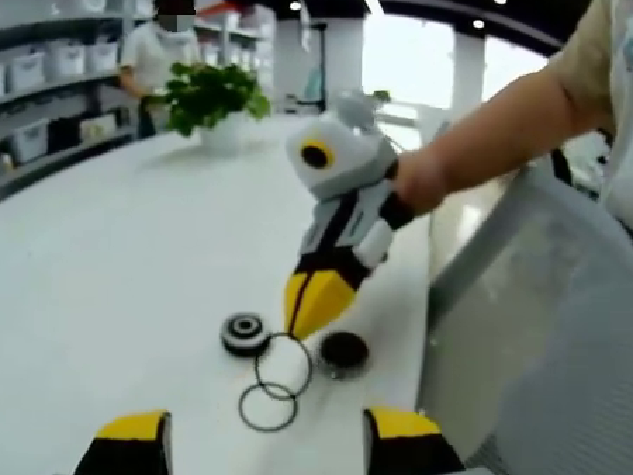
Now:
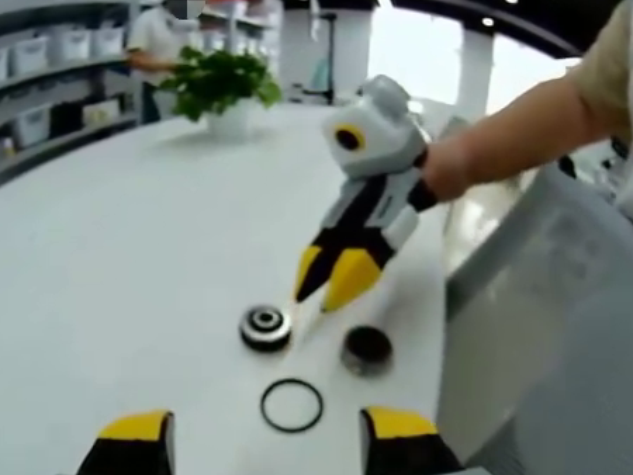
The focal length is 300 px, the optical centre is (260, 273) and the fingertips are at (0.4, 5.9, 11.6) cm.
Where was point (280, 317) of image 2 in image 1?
[259, 324]
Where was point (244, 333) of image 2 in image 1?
[224, 340]
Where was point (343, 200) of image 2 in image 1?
[319, 223]
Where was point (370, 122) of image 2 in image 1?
[337, 137]
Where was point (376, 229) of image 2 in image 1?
[347, 247]
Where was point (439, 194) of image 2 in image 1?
[415, 205]
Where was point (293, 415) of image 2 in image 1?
[268, 416]
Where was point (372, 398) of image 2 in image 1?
[350, 400]
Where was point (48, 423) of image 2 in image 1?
[46, 430]
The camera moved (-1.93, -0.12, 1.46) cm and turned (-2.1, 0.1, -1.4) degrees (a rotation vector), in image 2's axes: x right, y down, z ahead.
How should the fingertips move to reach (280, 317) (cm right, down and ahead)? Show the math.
Same point in image 1: (259, 324)
Lens distortion: small
Without the rotation = (259, 324) rotated by (2.1, -0.1, 1.4) degrees = (257, 313)
Shift in x = 257 - 280 = -23 px
Pixels from centre = 257 - 260 = -3 px
Depth = (focal length * move right - pixels from centre * move ahead) / shift = (300 * (-1.93) - (-3) * 1.46) / (-23) = (-579 - (-4.38)) / (-23) = -574.62 / (-23) = 25.0 cm
Right of the camera = (x - centre x) * depth / focal length = (280 - 260) * 25.0 / 300 = 1.7 cm
Down from the camera = (y - centre y) * depth / focal length = (317 - 273) * 25.0 / 300 = 3.7 cm
Offset = (right, down, depth) - fingertips = (1.7, 3.7, 25.0) - (0.4, 5.9, 11.6) = (1.3, -2.2, 13.4) cm
Would the fingertips close on that exact spot? no
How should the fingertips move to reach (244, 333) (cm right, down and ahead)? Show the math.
Same point in image 1: (224, 340)
Lens distortion: small
Without the rotation = (224, 340) rotated by (2.1, -0.1, 1.4) degrees = (222, 328)
Shift in x = 222 - 244 = -22 px
Pixels from centre = 222 - 260 = -38 px
Depth = (focal length * move right - pixels from centre * move ahead) / shift = (300 * (-1.93) - (-38) * 1.46) / (-22) = (-579 - (-55.48)) / (-22) = -523.52 / (-22) = 23.8 cm
Right of the camera = (x - centre x) * depth / focal length = (244 - 260) * 23.8 / 300 = -1.3 cm
Down from the camera = (y - centre y) * depth / focal length = (333 - 273) * 23.8 / 300 = 4.8 cm
Offset = (right, down, depth) - fingertips = (-1.3, 4.8, 23.8) - (0.4, 5.9, 11.6) = (-1.7, -1.1, 12.2) cm
Would the fingertips close on that exact spot? no
